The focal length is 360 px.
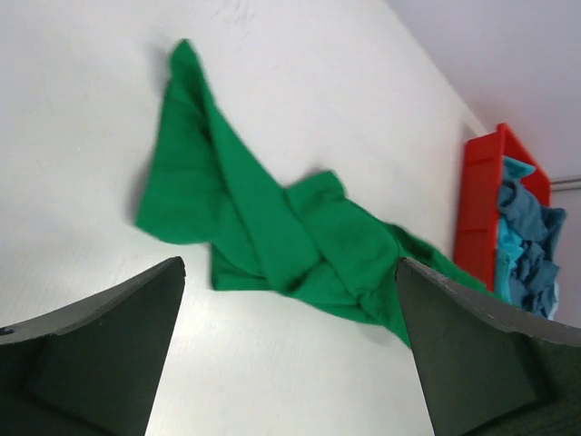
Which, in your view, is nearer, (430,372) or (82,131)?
(430,372)

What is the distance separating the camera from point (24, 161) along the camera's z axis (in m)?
0.262

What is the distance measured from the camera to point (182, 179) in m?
0.314

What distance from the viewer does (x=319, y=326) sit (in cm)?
43.7

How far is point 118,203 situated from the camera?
30.1 centimetres

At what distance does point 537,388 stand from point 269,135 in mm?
374

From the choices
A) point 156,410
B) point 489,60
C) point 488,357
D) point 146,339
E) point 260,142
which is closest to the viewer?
point 488,357

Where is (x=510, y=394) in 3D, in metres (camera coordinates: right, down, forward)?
(0.044, 0.034, 0.071)

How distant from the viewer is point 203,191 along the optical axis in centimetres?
32.2

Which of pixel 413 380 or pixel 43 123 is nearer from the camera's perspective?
pixel 43 123

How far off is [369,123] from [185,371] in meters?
0.405

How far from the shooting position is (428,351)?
114mm

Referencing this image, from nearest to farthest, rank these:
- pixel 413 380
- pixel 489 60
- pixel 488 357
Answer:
1. pixel 488 357
2. pixel 413 380
3. pixel 489 60

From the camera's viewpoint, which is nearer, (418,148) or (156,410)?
(156,410)

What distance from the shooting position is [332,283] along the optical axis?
42.5 centimetres

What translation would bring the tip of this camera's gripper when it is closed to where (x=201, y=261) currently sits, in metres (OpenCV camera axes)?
(-0.087, 0.019, 0.195)

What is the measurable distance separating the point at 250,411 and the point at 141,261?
0.195m

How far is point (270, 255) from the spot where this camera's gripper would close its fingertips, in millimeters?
225

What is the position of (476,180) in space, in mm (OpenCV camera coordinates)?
(349, -82, 671)

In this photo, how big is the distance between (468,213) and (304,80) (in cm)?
41.4

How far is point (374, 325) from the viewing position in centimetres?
50.3

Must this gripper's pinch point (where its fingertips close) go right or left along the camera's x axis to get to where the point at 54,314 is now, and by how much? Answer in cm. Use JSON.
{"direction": "left", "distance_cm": 5.7}

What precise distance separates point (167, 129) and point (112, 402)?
0.923 feet

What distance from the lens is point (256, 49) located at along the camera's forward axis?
15.83 inches

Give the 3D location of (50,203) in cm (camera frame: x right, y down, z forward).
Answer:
(-18.6, -1.5, 27.0)

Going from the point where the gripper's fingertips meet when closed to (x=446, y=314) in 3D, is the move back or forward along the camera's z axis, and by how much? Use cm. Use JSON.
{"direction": "back", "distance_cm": 4.9}

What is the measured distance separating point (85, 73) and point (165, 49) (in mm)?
79
